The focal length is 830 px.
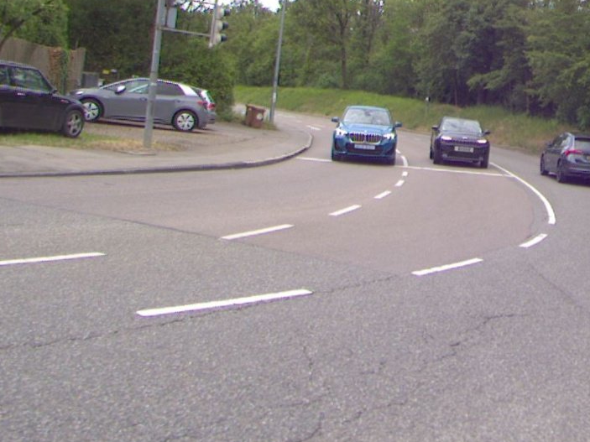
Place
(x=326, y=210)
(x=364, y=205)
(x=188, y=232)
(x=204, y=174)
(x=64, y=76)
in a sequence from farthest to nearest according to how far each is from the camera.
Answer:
1. (x=64, y=76)
2. (x=204, y=174)
3. (x=364, y=205)
4. (x=326, y=210)
5. (x=188, y=232)

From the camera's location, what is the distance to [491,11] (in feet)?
185

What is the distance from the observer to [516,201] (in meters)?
16.1

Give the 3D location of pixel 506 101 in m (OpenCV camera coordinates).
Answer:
(15.53, -8.49, 59.90)

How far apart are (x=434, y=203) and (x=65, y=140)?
8268mm

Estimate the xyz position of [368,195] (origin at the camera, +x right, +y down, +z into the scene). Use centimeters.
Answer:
(134, -44, 1517)

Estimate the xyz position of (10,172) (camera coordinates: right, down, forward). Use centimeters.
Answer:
(-399, -74, 1345)

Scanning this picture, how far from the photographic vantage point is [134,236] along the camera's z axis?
892 cm

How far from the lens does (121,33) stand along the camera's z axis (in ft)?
127

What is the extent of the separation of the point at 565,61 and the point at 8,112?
84.6 ft

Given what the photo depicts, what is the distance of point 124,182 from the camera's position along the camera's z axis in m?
14.0

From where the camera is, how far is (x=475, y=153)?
2563 centimetres

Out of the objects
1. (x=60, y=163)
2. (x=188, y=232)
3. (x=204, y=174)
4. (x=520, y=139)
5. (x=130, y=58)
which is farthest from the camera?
(x=520, y=139)

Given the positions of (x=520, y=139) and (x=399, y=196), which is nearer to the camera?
(x=399, y=196)

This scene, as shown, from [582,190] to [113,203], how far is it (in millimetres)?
13315

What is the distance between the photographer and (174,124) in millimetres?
27977

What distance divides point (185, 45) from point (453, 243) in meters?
29.8

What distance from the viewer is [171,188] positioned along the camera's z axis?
13588 mm

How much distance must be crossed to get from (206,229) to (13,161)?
5736 millimetres

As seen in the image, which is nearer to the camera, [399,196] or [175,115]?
[399,196]

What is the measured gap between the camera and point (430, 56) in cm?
6623

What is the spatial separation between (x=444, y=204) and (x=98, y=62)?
91.0ft

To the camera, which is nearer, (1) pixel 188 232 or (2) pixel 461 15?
(1) pixel 188 232
